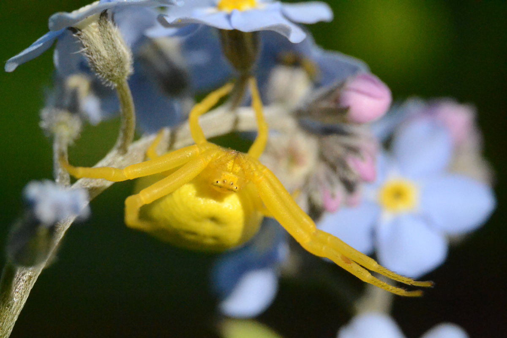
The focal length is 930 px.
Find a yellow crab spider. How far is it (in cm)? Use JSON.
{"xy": [226, 200], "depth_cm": 3.8}
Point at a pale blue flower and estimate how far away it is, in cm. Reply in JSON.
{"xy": [413, 203], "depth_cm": 5.1}
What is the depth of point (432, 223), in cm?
4.9
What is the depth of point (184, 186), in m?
0.038
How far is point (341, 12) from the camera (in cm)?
5.9
